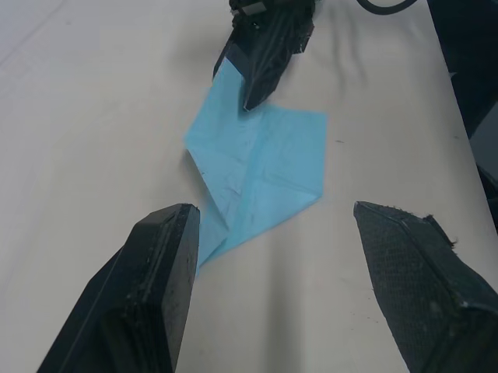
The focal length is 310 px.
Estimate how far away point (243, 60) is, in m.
0.209
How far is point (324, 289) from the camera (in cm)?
16.8
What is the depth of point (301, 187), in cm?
20.1
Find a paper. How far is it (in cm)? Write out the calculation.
Location: (258, 158)
Endpoints: (197, 165), (325, 152)
Apparent size = √((325 - 197)² + (165 - 152)²) = 129 px
Real size ≈ 9.0 cm
Distance from the camera = focal length × real size / apparent size = 310 × 9.0 / 129 = 21.6 cm
